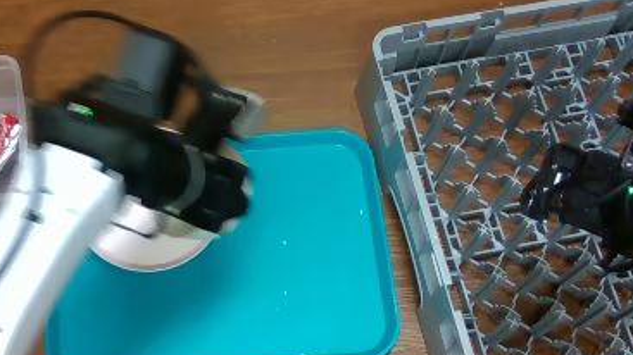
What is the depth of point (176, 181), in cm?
65.6
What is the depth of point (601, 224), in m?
0.65
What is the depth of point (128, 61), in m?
0.60
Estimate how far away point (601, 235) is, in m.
0.65
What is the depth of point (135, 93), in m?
0.60
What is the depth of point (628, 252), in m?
0.66
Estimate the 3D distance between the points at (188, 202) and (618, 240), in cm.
35.8
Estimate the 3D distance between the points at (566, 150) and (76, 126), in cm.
41.2
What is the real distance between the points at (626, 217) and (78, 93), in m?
0.43
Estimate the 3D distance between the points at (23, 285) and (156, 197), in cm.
21.2
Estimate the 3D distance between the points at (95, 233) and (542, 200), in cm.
38.3
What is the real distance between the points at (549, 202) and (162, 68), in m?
0.34
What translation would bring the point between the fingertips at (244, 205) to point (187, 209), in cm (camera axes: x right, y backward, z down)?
-5.3, 9.0, 0.7
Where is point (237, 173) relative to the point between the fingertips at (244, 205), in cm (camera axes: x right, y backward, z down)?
-0.9, 10.8, -2.3
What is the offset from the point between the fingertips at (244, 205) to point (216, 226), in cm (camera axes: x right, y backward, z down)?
-2.7, 10.6, 2.3
